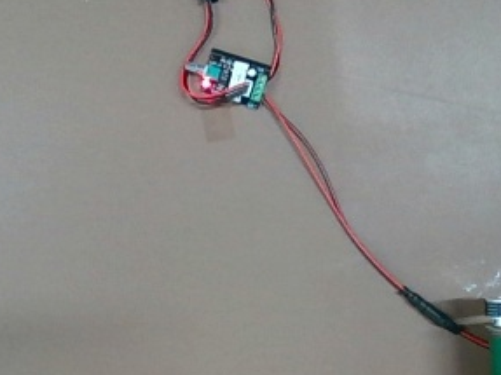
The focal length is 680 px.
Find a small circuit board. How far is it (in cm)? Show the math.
Location: (226, 68)
Edges: (205, 68), (264, 88)
Apparent size = sqrt((264 - 205)^2 + (88 - 68)^2) = 62 px
Real size: about 4.9 cm
Depth = focal length * real size / apparent size = 680 * 4.9 / 62 = 53.7 cm
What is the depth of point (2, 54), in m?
0.537
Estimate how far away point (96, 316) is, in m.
0.560
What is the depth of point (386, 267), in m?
0.553
